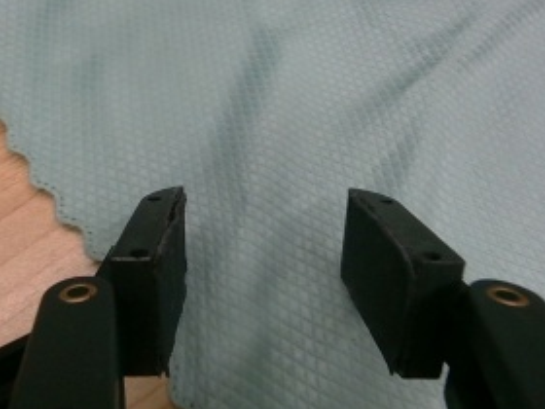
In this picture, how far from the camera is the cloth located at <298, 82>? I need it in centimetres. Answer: Approx. 13.9 centimetres
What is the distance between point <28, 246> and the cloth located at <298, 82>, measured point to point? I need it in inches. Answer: Approx. 3.7 inches
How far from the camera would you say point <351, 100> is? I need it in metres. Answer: Approx. 0.139 metres
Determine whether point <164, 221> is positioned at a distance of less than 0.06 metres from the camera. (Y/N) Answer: N
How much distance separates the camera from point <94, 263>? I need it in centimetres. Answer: Approx. 10.5 centimetres
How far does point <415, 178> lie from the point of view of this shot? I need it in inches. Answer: Approx. 5.1 inches
